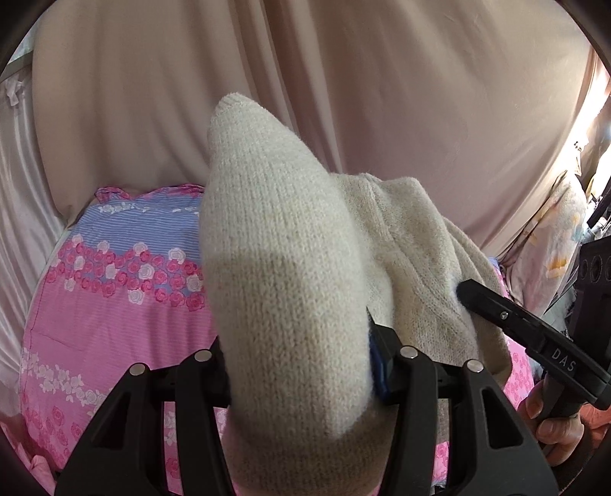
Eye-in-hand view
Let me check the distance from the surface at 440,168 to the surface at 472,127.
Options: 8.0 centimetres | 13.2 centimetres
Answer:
13.2 centimetres
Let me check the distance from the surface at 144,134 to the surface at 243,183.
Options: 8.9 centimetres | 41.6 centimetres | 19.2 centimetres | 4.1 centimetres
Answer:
41.6 centimetres
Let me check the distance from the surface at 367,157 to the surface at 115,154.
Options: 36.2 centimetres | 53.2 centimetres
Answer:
53.2 centimetres
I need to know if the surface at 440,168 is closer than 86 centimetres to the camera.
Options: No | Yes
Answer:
Yes
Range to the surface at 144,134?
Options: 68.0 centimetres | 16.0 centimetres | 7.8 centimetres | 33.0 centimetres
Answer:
33.0 centimetres
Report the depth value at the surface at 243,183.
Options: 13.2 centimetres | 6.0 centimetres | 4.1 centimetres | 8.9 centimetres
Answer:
8.9 centimetres
